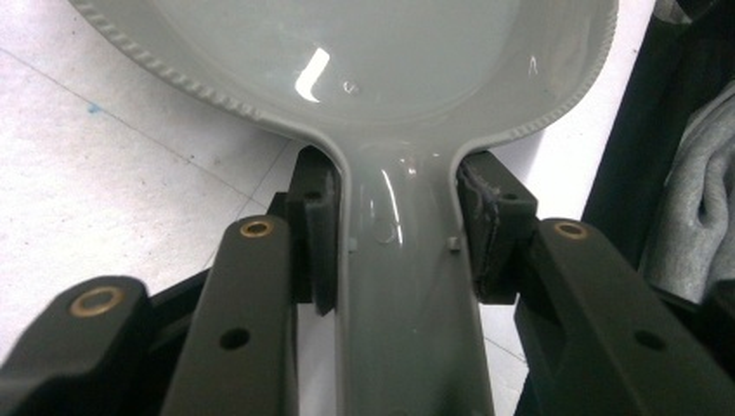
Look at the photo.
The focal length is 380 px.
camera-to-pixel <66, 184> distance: 10.0 centimeters.
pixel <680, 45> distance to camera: 31.4 centimeters.
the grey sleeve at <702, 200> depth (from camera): 24.1 centimeters.
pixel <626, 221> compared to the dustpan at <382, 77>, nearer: The dustpan at <382, 77>.
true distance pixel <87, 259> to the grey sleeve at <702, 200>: 32.4 centimeters.
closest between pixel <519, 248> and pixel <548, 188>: Pixel <519, 248>.
